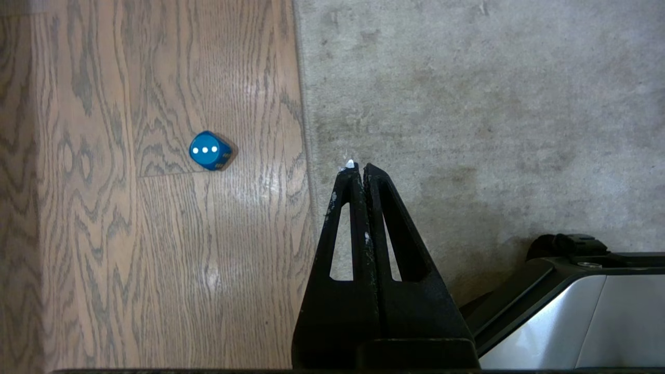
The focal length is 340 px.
Q: How wide does the blue die @ (211, 152) measure, in mm?
A: 59 mm
